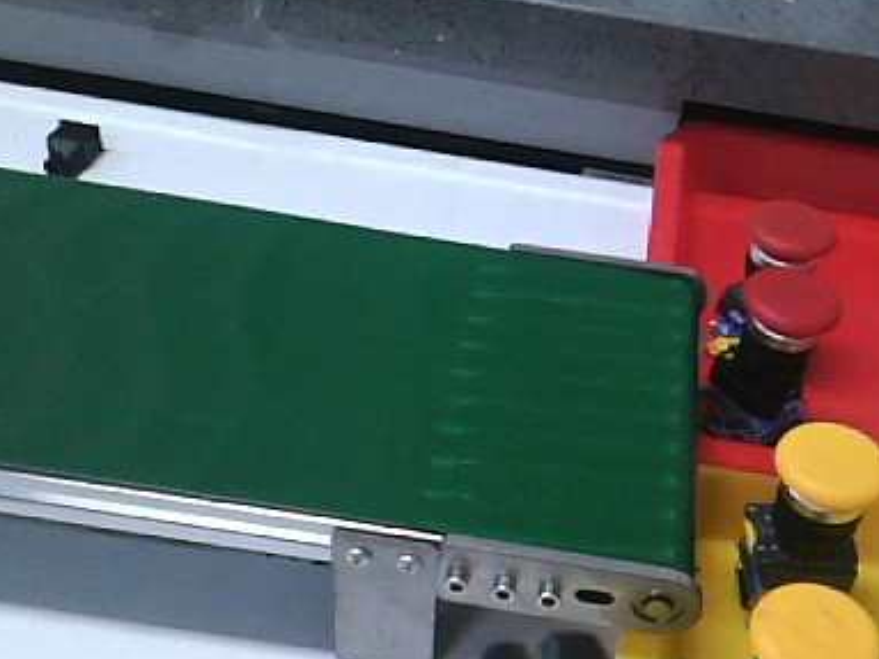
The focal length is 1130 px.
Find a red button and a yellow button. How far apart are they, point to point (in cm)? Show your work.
Red button: at (788, 228), depth ≈ 46.2 cm
Yellow button: at (813, 641), depth ≈ 31.9 cm
Gap in the image plane ≈ 14.3 cm
Depth gap = 46.2 - 31.9 = 14.3 cm
Total distance = √(gap in the image plane² + depth gap²) = √(14.3² + 14.3²) = 20.2 cm
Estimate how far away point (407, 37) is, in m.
0.573
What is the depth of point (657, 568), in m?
0.338
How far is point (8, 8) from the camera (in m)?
0.603
